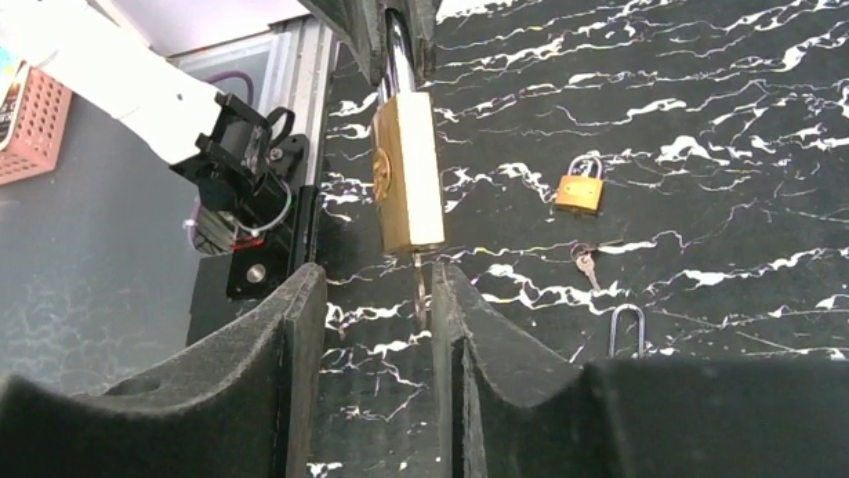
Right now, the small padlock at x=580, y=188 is 41.4 cm from the gripper tips.
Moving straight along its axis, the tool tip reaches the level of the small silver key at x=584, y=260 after 20.4 cm.
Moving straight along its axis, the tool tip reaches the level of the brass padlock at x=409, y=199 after 1.8 cm.
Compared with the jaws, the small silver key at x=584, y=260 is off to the right.
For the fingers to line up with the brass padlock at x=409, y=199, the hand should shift 0.8 cm to the right.
